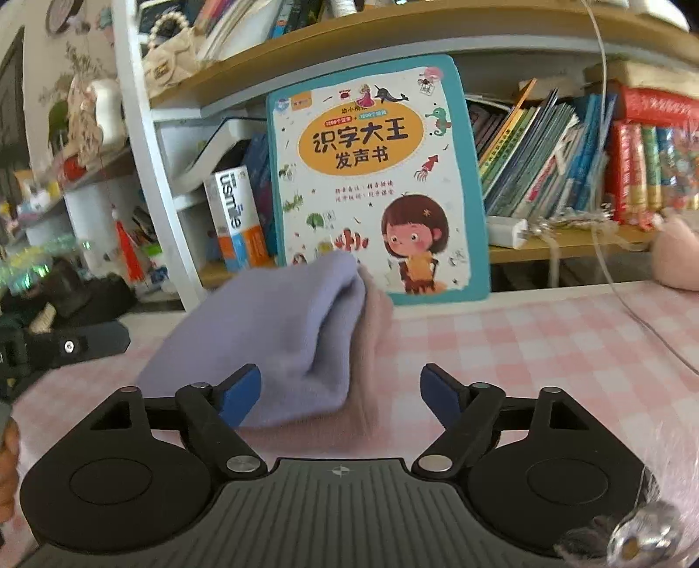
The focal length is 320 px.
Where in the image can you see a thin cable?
(633,314)

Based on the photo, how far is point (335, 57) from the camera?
0.375 metres

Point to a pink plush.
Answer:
(677, 253)

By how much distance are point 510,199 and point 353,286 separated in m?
0.244

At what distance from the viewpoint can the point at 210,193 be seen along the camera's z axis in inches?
16.32

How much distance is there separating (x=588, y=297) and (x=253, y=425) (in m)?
0.334

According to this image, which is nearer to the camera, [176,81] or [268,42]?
[268,42]

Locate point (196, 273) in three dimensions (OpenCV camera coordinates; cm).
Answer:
(-21.5, -2.6, 46.7)

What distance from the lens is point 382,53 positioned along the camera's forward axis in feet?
1.182

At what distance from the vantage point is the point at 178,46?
1.044 ft

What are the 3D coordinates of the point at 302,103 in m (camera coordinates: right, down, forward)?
(-0.043, -0.231, 0.356)

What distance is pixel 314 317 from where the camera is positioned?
239 millimetres

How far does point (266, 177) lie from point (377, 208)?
195 mm

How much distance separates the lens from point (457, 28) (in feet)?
0.941

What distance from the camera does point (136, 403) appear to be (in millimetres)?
73

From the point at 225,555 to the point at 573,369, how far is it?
0.254 meters

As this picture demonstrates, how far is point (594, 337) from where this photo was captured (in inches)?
8.47

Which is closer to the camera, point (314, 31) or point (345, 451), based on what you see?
point (345, 451)

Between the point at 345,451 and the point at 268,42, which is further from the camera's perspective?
the point at 268,42
